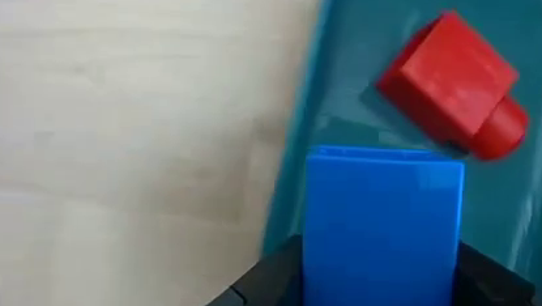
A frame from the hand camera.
[request] Estimate the camera's range to pixel x=157, y=191.
[reply] about 17.1 centimetres
[request] Along the viewing direction, how far away is pixel x=244, y=92?
[reply] about 17.5 centimetres
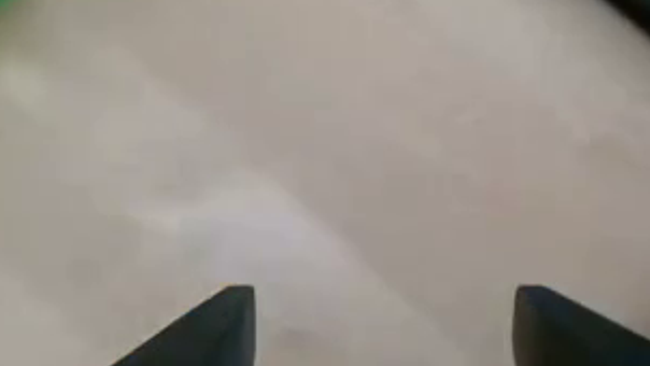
[request] Estimate the camera's range to pixel x=573, y=39.
[reply] about 30.0 centimetres
[request] Along the viewing direction, how far away is pixel x=356, y=89?
[reply] about 29.0 centimetres
